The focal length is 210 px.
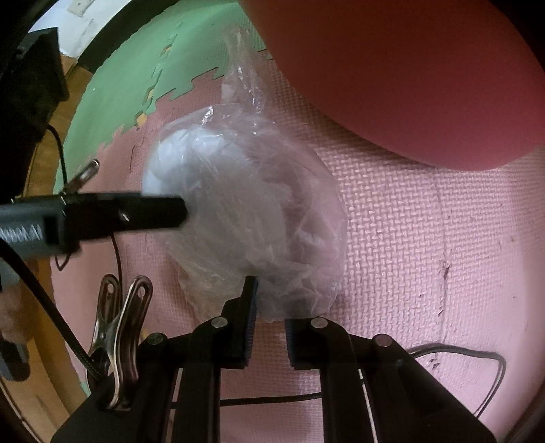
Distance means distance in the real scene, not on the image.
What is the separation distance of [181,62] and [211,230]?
9.36 inches

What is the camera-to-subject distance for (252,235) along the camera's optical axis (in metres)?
0.120

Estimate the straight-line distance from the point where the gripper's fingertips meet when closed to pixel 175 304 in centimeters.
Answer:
9.0

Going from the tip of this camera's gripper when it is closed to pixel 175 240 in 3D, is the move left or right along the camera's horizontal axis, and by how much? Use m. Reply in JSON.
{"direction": "left", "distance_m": 0.069}

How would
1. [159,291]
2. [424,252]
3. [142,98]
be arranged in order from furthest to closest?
[142,98] > [159,291] > [424,252]

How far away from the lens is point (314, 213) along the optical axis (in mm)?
118

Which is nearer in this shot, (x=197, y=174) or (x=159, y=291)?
(x=197, y=174)

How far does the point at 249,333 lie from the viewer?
77 mm

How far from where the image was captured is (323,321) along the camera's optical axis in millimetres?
80

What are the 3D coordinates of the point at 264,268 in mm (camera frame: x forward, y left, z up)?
(121, 5, -23)

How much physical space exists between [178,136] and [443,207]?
0.186 metres

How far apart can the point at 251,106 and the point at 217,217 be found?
3.56 inches

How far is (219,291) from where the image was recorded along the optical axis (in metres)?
0.134

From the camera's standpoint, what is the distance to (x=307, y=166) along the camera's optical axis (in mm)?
121

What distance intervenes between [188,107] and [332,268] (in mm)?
190

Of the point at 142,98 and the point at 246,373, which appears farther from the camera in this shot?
the point at 142,98

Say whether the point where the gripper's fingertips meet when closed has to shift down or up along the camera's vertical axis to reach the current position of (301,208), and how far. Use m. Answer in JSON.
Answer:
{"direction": "up", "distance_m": 0.048}

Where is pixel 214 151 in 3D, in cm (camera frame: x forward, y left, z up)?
(12.3, 3.7, 4.9)

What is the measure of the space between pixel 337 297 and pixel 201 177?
0.112m

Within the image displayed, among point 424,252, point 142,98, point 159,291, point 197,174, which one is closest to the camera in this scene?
point 424,252

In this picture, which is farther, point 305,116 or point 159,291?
point 159,291

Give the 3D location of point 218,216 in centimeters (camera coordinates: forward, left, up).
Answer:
(12.3, 3.3, 0.7)

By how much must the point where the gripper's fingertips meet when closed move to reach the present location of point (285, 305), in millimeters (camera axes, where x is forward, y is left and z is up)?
(-7, -6, -11)

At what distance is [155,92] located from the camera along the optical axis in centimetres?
19.5

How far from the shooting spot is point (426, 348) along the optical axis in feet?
0.305

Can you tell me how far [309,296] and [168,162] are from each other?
5.30 inches

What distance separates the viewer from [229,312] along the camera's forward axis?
8.7 centimetres
